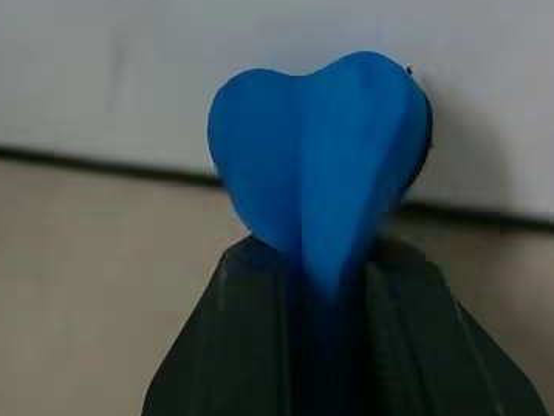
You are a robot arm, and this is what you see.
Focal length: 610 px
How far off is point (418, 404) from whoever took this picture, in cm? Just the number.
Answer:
6
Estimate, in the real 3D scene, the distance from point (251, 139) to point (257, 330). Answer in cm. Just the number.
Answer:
3
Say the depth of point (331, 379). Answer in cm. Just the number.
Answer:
8
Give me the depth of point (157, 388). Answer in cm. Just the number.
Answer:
7
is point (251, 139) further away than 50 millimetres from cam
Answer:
Yes
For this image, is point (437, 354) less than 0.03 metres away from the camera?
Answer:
No
